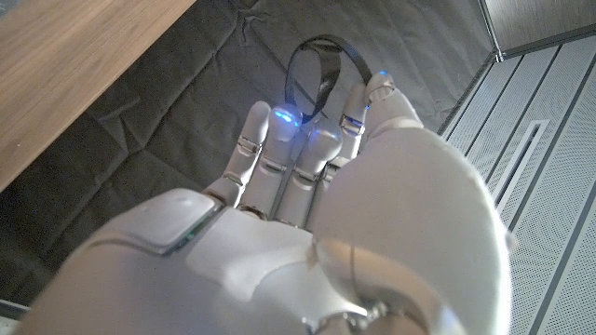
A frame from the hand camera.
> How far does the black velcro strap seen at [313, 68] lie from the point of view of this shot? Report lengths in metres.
Approximately 0.623 metres.
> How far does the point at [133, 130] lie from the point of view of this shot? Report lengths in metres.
Approximately 0.471 metres.
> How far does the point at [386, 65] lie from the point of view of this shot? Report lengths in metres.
Approximately 0.727 metres.
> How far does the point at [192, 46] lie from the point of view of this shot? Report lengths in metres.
Approximately 0.497 metres.
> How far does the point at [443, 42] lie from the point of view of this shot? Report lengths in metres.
Approximately 0.822 metres.
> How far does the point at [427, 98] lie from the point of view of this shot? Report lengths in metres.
Approximately 0.825 metres.
